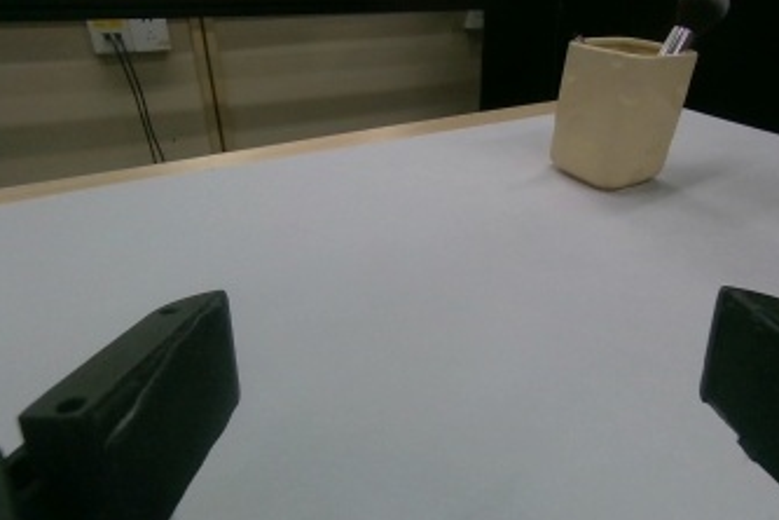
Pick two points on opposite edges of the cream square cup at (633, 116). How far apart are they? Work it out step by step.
True span ≈ 9.8 cm
Edge pixels: (557, 101), (676, 125)
Span in the image = √((676 - 557)² + (125 - 101)²) = 121 px
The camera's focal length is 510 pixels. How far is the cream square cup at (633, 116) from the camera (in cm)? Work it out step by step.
Distance = focal length × true span / span in the image = 510 × 9.8 / 121 = 41.3 cm
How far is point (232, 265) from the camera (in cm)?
31.0
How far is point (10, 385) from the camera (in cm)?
22.3
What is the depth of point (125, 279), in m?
0.293
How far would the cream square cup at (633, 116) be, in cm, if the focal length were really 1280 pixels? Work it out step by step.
Distance = focal length × true span / span in the image = 1280 × 9.8 / 121 = 103.7 cm
